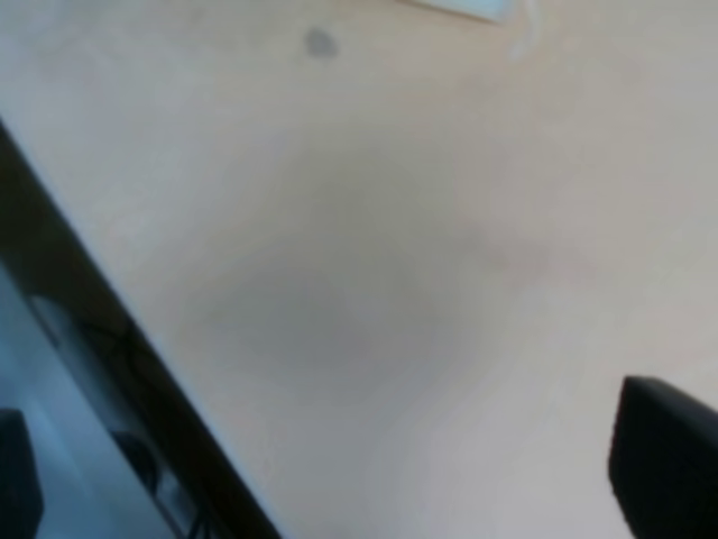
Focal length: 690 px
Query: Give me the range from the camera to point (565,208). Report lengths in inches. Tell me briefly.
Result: It's roughly 15.2 inches from the lens.
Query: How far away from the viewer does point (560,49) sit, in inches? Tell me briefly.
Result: Approximately 16.8 inches.
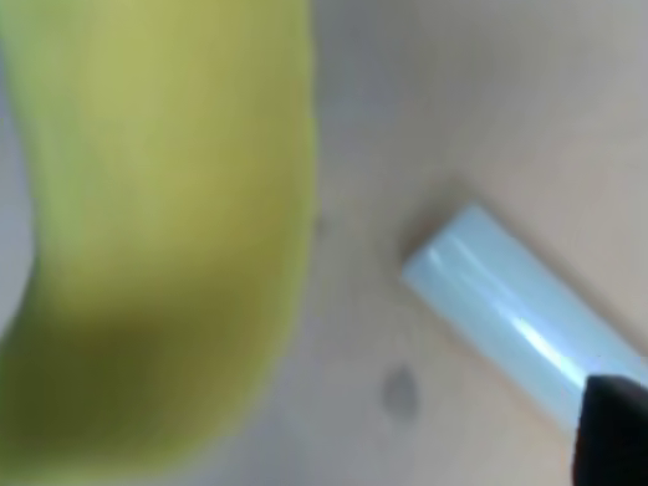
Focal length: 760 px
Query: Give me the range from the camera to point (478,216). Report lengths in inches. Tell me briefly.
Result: It's roughly 14.0 inches from the lens.
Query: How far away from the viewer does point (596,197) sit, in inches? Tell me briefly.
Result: Approximately 14.7 inches.
